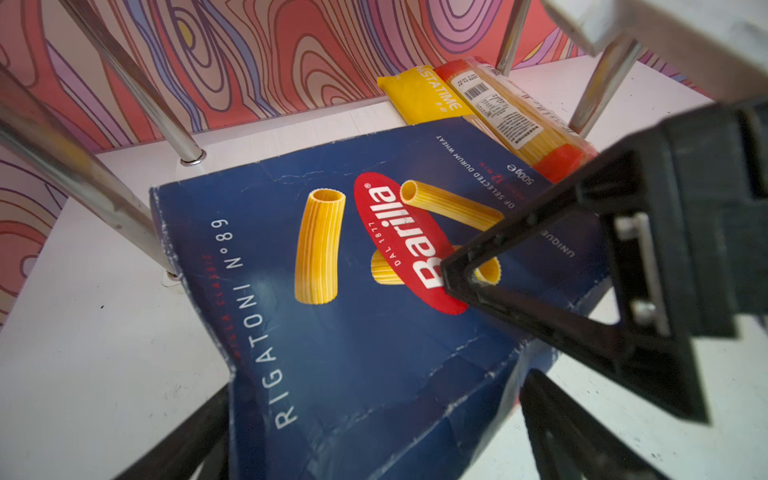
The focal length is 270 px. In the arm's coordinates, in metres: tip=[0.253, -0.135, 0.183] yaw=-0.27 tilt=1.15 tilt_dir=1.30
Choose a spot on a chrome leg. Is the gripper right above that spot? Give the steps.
Chrome leg: pixel (84, 15)
Going straight down, the gripper lands at: (384, 391)
Gap right in the image ~ -0.250 m
Gap up in the image ~ 0.259 m
Image right, in the arm's axes = (cos(yaw), sin(yaw)) = (cos(-0.27), sin(-0.27)) = (0.964, -0.267)
Image up, in the arm's axes = (-sin(yaw), cos(yaw)) = (0.267, 0.964)
Move = gap right * image right + gap up * image up = -0.250 * (0.964, -0.267) + 0.259 * (0.267, 0.964) = (-0.172, 0.316) m
Goal = tip + move = (0.253, -0.135) + (-0.172, 0.316) = (0.081, 0.181) m
Length of the move = sqrt((-0.172)**2 + 0.316**2) = 0.360 m
Lined up (within 0.02 m)? 0.360 >= 0.02, so no
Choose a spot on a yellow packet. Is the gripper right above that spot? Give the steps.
Yellow packet: pixel (425, 101)
Going straight down, the gripper lands at: (384, 391)
Gap right in the image ~ 0.056 m
Gap up in the image ~ 0.334 m
Image right, in the arm's axes = (cos(yaw), sin(yaw)) = (cos(-0.27), sin(-0.27)) = (0.964, -0.267)
Image up, in the arm's axes = (-sin(yaw), cos(yaw)) = (0.267, 0.964)
Move = gap right * image right + gap up * image up = 0.056 * (0.964, -0.267) + 0.334 * (0.267, 0.964) = (0.143, 0.307) m
Goal = tip + move = (0.253, -0.135) + (0.143, 0.307) = (0.396, 0.172) m
Length of the move = sqrt(0.143**2 + 0.307**2) = 0.339 m
Lined up (within 0.02 m)? 0.339 >= 0.02, so no
